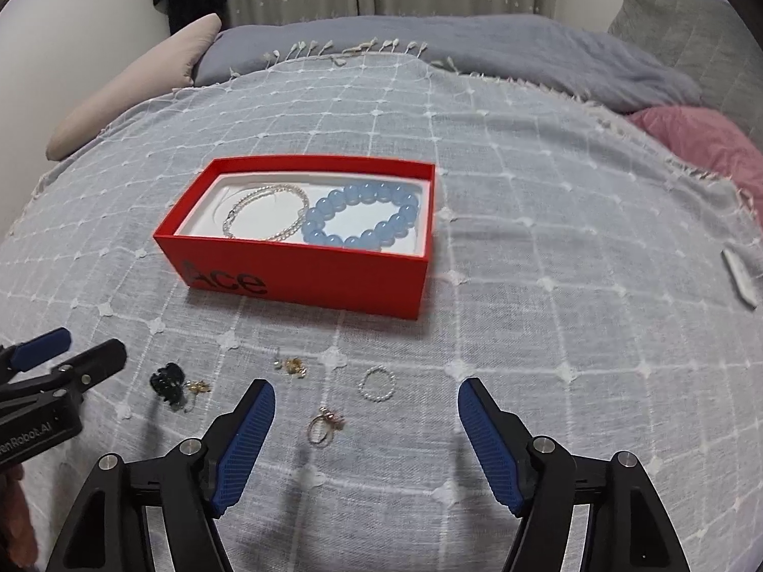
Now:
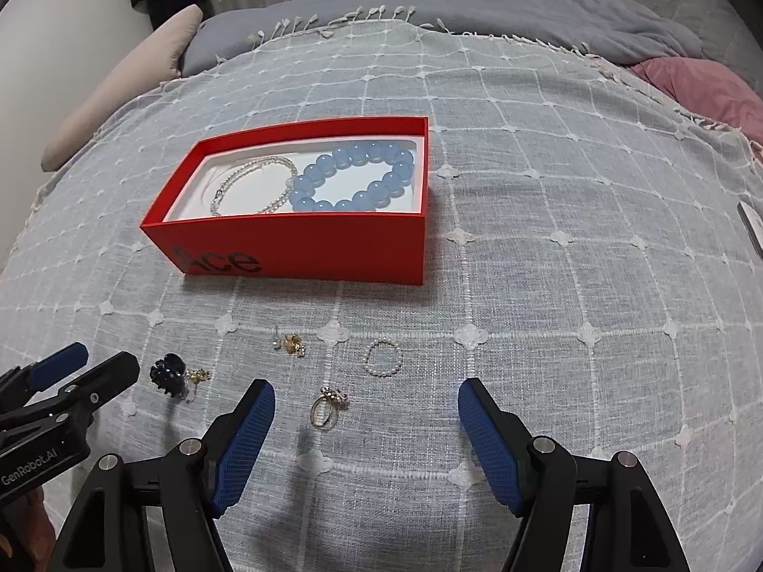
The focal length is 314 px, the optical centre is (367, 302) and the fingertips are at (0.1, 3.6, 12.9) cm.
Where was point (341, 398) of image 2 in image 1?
[337, 418]
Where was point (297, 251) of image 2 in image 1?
[304, 280]
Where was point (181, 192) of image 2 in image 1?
[194, 207]
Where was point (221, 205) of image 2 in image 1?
[232, 225]
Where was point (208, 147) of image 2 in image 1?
[223, 167]
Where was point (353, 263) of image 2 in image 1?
[356, 296]
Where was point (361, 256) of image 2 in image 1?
[364, 289]
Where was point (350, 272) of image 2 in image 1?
[352, 303]
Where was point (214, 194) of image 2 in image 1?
[227, 214]
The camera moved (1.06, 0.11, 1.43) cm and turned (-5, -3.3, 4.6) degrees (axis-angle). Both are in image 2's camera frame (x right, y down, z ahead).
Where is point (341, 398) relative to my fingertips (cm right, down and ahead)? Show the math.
Same point in image 1: (337, 418)
Lens distortion: small
Corrected for the turn = (337, 418) rotated by (5, 3.3, -4.6) degrees = (364, 389)
Parallax in x = 364 - 341 = 23 px
Pixels from centre = 364 - 367 = -3 px
Depth = (focal length * move right - pixels from centre * move ahead) / parallax = (314 * 1.06 - (-3) * 1.43) / 23 = (332.84 - (-4.29)) / 23 = 337.13 / 23 = 14.7 cm
Right of the camera = (x - centre x) * depth / focal length = (341 - 367) * 14.7 / 314 = -1.2 cm
Down from the camera = (y - centre y) * depth / focal length = (398 - 302) * 14.7 / 314 = 4.5 cm
Offset = (right, down, depth) - fingertips = (-1.2, 4.5, 14.7) - (0.1, 3.6, 12.9) = (-1.3, 0.9, 1.8) cm
Would the fingertips close on that exact spot? maybe
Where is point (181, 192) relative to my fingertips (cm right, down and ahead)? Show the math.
Same point in image 1: (194, 207)
Lens distortion: too large to triangulate
Estimated depth ~ 19.1 cm
Right of the camera ~ -13.7 cm
Down from the camera ~ -8.1 cm
Offset = (right, down, depth) - fingertips = (-13.7, -8.1, 19.1) - (0.1, 3.6, 12.9) = (-13.8, -11.7, 6.2) cm
Would the fingertips close on that exact spot? no
